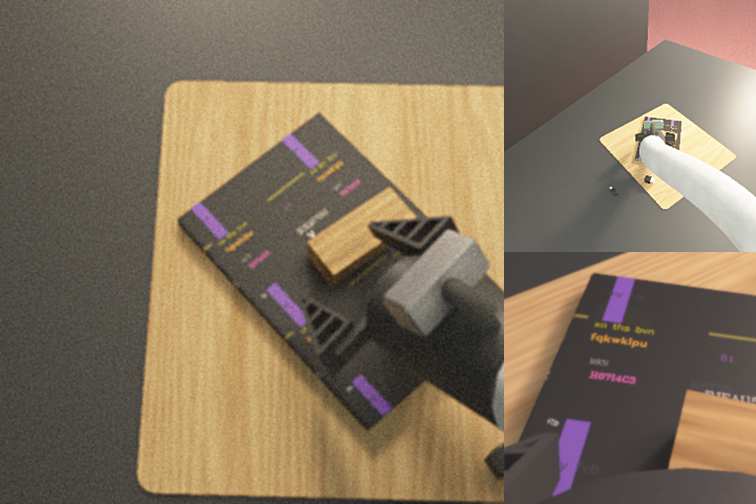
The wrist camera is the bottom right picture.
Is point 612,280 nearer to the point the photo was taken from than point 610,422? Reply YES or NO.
NO

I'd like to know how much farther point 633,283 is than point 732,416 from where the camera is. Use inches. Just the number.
3.0

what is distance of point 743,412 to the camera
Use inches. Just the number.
5.4

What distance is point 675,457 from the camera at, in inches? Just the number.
5.0

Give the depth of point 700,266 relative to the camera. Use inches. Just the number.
9.4

